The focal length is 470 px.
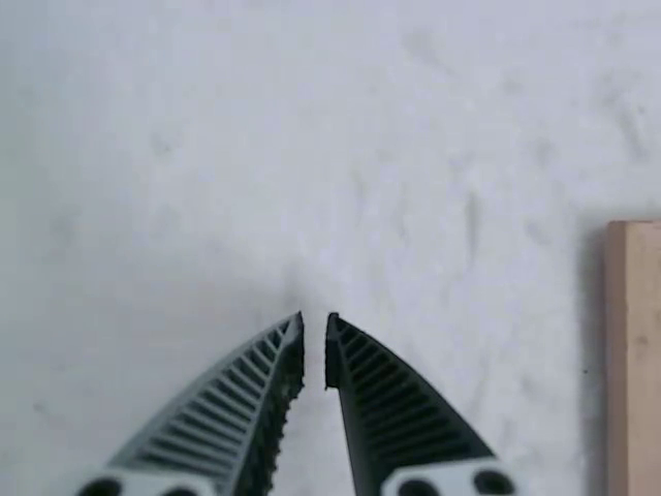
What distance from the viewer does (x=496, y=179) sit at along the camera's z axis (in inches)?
5.07

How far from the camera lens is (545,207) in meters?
0.129

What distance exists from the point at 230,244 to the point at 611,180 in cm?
10.7

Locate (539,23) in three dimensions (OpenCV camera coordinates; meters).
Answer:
(0.057, -0.061, 0.127)

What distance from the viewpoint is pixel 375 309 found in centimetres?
13.1

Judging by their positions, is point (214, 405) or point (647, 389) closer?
point (214, 405)

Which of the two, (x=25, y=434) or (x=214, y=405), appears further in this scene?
(x=25, y=434)

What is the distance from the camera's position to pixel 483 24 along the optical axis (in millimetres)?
127

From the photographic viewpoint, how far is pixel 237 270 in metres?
0.131

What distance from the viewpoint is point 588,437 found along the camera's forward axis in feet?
0.432

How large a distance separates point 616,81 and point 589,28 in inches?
0.63

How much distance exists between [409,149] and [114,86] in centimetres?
8.3

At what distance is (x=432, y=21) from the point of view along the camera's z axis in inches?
5.02

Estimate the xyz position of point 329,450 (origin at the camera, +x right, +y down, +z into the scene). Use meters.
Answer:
(0.000, 0.057, 0.133)

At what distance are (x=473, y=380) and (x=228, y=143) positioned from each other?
3.75 inches

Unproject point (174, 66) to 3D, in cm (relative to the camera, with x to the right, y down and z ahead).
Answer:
(-4.3, -5.0, 12.9)

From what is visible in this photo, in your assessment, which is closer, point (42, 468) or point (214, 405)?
point (214, 405)

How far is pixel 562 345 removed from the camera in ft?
0.429

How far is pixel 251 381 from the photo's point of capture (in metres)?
0.098

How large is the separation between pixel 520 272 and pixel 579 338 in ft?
0.082

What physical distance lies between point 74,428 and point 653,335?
0.163 m
